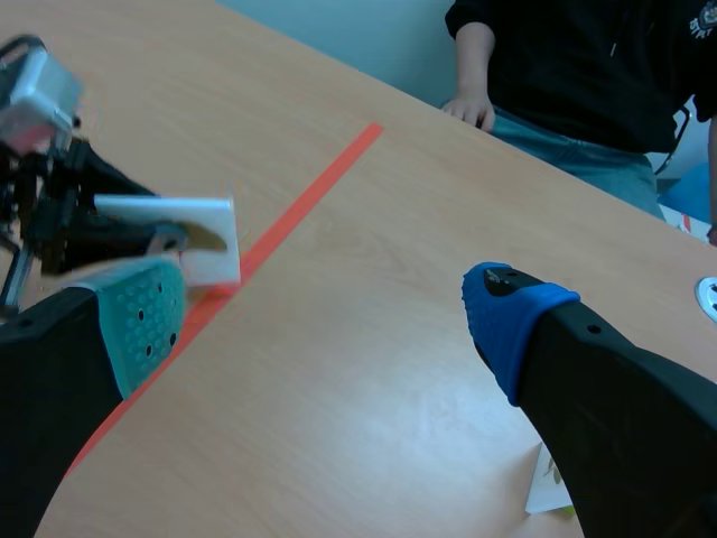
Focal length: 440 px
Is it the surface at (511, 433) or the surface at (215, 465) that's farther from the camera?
surface at (511, 433)

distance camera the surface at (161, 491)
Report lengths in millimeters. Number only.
295

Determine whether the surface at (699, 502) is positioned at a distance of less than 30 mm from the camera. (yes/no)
No.

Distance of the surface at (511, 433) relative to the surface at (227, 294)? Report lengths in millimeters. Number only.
271

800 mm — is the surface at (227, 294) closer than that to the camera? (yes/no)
Yes.

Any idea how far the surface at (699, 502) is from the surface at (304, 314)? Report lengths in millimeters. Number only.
349

